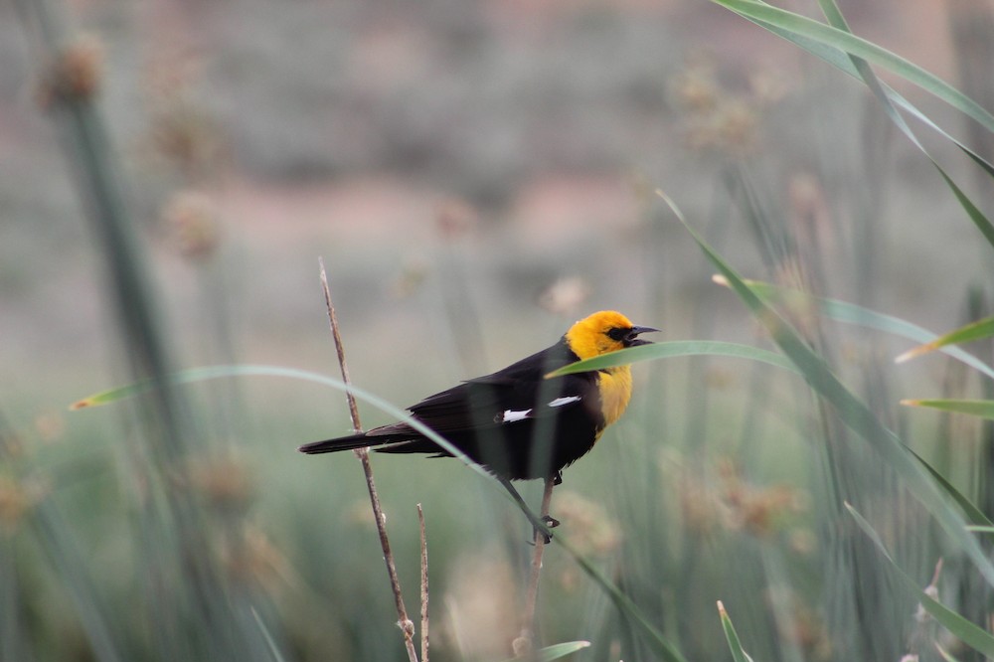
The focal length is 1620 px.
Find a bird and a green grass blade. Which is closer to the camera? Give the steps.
Bird: pixel (520, 411), depth ≈ 110.4 cm
Green grass blade: pixel (294, 375), depth ≈ 88.5 cm
Compare the depths: 88.5 < 110.4
Closer to the camera: green grass blade
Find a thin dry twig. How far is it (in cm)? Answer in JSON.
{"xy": [425, 656], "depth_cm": 107.1}
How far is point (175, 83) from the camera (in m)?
1.01
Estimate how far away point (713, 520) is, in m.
1.62
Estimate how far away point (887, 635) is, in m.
1.28
